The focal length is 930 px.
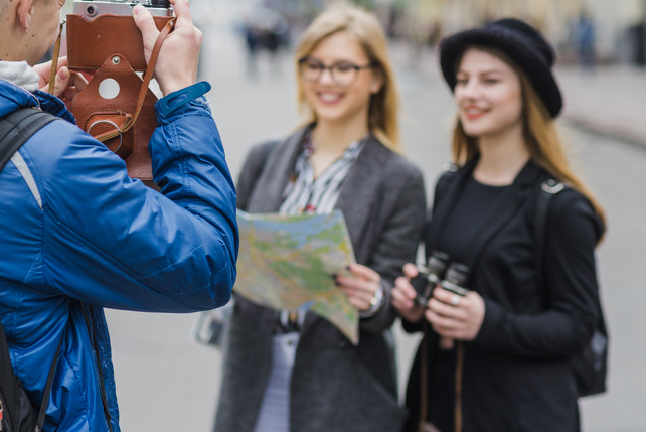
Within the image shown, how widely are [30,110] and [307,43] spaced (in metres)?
1.70

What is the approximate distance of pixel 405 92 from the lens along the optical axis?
86.7 feet

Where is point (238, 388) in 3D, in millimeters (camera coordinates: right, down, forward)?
(-255, 523, 2821)

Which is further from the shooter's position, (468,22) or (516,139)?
(468,22)

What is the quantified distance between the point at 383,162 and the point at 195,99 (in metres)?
1.33

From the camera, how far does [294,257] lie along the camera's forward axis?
2599 mm

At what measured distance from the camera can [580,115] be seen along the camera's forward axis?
18.3 meters

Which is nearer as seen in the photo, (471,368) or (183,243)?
(183,243)

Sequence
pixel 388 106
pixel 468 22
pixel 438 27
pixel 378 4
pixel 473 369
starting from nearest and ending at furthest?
pixel 473 369 → pixel 388 106 → pixel 438 27 → pixel 468 22 → pixel 378 4

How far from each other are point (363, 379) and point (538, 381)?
53 cm

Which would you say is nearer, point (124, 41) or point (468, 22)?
point (124, 41)

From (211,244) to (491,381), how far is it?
1267 millimetres

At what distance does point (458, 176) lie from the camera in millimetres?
2819

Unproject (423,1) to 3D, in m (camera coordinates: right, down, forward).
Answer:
(6.60, -14.13, 60.91)

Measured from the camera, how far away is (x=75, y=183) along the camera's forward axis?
4.66ft

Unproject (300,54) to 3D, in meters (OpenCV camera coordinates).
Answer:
(-0.08, -0.54, 3.10)

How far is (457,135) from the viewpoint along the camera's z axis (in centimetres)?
295

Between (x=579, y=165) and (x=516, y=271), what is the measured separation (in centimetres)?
73

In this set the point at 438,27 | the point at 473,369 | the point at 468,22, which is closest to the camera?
the point at 473,369

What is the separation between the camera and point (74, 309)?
1598 millimetres

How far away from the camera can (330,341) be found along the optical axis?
9.06 ft

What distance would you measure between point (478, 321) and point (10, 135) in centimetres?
145

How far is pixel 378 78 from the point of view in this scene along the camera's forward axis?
10.2 ft
